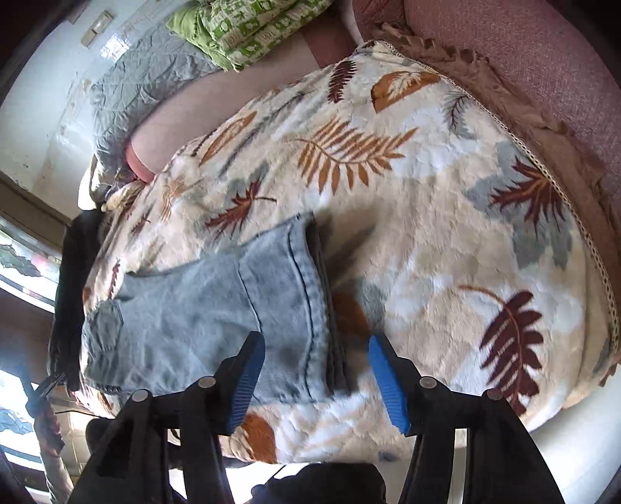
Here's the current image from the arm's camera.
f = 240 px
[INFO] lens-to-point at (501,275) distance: 5.6 in
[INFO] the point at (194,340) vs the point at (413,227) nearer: the point at (413,227)
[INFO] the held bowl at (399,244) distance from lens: not in this picture
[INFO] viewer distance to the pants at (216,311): 9.6 in
